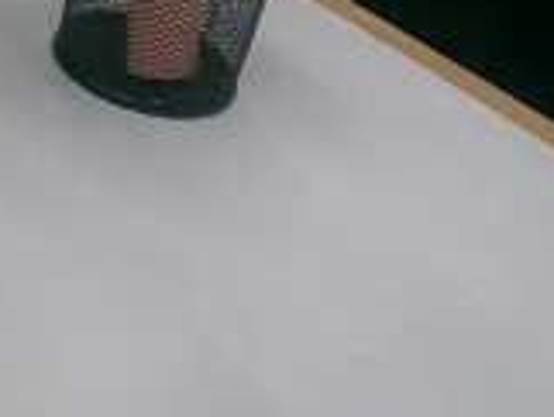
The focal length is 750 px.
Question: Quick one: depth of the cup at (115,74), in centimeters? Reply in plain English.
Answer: The depth is 29.5cm.

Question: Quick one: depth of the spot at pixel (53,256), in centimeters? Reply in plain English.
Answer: The depth is 22.1cm.

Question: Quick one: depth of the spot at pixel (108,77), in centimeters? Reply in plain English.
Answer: The depth is 29.6cm.

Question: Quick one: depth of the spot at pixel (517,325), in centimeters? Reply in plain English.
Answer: The depth is 27.6cm.

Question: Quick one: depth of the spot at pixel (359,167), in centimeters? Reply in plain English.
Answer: The depth is 32.9cm.

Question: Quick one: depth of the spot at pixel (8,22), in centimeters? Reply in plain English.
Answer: The depth is 32.2cm.

